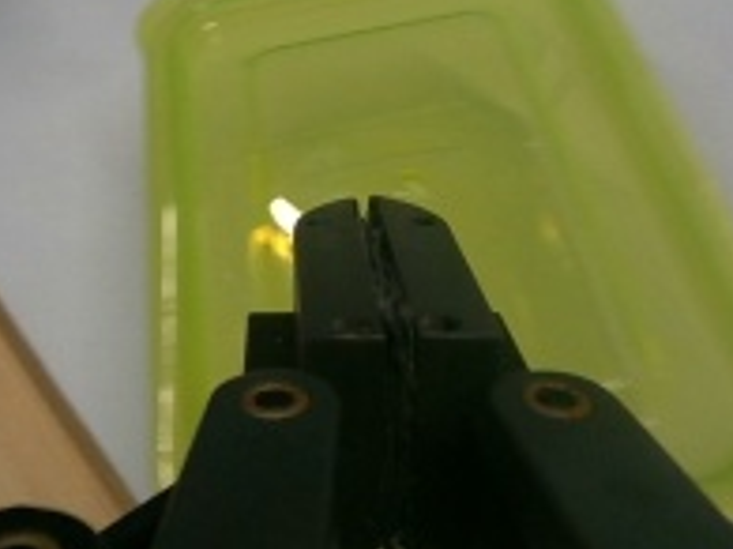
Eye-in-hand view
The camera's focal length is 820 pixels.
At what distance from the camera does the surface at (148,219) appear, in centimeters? 23.1 cm or so.
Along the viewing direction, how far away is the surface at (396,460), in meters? I'd say 0.083 m.
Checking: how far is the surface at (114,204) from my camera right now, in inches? The surface at (114,204) sits about 9.3 in away.
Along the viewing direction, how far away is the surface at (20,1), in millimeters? Estimated at 288 mm.
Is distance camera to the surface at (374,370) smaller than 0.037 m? No
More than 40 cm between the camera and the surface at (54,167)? No
